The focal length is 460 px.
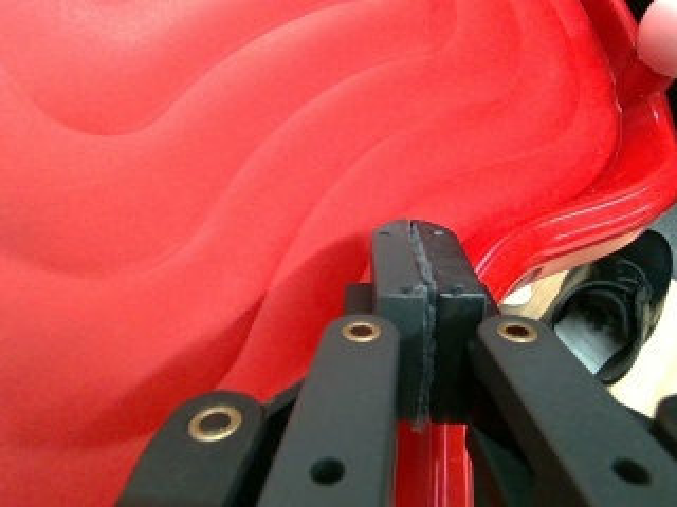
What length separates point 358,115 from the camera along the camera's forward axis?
0.121 meters

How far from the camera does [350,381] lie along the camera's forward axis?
0.062 meters

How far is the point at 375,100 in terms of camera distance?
124 mm

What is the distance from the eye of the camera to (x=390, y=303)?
0.078m

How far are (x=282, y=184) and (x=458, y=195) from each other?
0.174 feet

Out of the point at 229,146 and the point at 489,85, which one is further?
the point at 489,85

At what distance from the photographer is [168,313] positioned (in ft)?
0.311

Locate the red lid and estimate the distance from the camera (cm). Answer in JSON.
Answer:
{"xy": [178, 191], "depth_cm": 9.8}

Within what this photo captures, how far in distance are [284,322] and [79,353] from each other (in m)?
0.041

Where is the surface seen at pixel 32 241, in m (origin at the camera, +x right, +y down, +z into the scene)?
(-0.055, -0.002, 0.086)

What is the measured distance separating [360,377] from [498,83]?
120 millimetres

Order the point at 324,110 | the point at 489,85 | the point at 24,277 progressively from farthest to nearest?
the point at 489,85 → the point at 324,110 → the point at 24,277

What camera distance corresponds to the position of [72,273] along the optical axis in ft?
0.291

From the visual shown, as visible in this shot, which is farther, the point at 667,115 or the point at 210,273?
the point at 667,115

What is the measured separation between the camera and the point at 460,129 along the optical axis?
0.136m

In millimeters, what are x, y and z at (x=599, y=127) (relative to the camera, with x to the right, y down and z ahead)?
(98, -47, 165)

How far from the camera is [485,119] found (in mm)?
141
